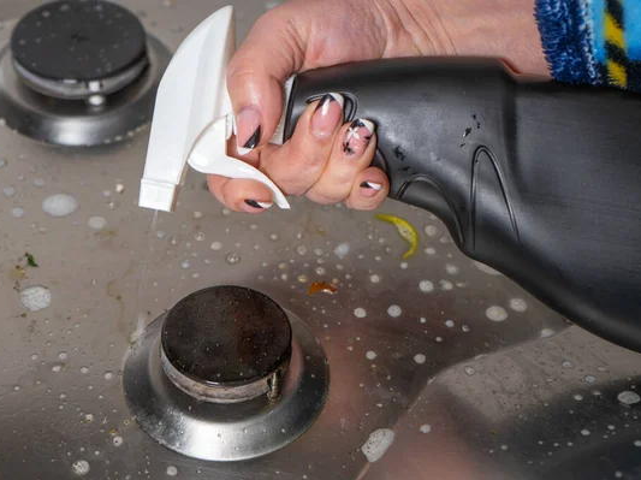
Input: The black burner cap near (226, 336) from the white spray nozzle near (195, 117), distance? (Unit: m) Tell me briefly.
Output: Approximately 0.103 meters.
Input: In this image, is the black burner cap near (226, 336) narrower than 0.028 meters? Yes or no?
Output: no
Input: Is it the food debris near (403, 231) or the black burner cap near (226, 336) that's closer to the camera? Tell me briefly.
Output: Pretty sure it's the black burner cap.
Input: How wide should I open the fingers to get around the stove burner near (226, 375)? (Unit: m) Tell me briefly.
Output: Something like 0.093 meters.
